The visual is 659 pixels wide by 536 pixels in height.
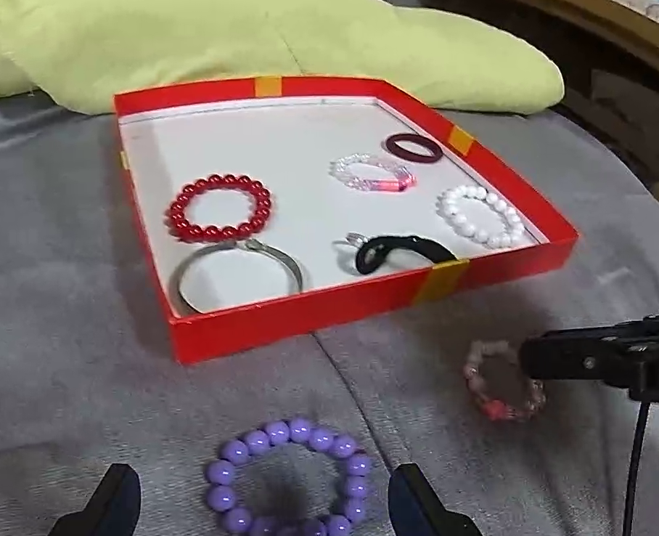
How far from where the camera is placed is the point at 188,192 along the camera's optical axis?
263 mm

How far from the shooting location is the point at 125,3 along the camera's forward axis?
31.6cm

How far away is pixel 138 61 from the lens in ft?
1.145

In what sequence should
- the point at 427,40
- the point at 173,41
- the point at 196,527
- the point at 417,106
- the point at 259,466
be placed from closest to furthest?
the point at 196,527 < the point at 259,466 < the point at 173,41 < the point at 417,106 < the point at 427,40

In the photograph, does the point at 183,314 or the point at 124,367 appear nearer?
the point at 124,367

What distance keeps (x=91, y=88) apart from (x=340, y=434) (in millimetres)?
360

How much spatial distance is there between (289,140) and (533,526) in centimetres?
30.6

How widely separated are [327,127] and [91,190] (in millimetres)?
201

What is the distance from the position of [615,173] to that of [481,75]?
0.236 metres

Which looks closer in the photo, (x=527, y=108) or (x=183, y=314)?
(x=183, y=314)

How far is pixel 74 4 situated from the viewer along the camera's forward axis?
292mm

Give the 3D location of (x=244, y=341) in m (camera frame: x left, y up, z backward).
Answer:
(0.037, -0.032, -0.188)

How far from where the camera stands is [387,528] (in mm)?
144

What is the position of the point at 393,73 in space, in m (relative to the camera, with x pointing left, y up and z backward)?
(-0.075, 0.215, -0.455)

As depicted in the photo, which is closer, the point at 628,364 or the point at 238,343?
the point at 628,364

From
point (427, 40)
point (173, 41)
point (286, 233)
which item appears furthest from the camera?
point (427, 40)

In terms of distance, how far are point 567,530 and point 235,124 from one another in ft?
1.180

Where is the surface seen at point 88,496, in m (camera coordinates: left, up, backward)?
(0.085, -0.079, -0.126)

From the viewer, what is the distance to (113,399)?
6.28 inches

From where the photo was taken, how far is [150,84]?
365 mm

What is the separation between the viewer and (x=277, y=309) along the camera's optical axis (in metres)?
0.185

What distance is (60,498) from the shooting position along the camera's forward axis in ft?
0.399

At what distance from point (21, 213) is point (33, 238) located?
1.47 inches
